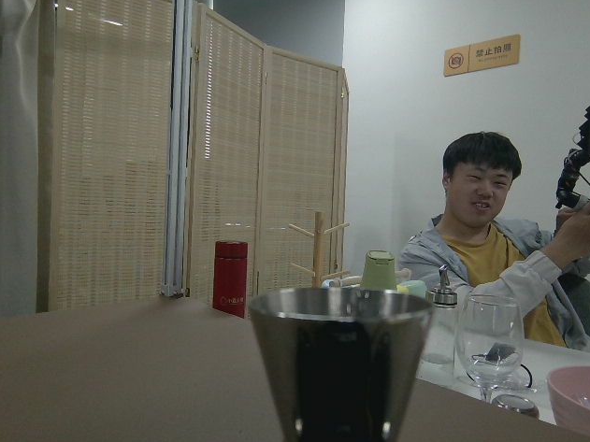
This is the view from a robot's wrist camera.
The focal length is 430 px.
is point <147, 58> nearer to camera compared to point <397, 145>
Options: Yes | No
Yes
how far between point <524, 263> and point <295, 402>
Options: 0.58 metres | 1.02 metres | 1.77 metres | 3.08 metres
1.02 metres
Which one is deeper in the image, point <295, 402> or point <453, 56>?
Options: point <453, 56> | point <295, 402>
point <453, 56>
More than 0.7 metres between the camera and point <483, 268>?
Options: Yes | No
Yes
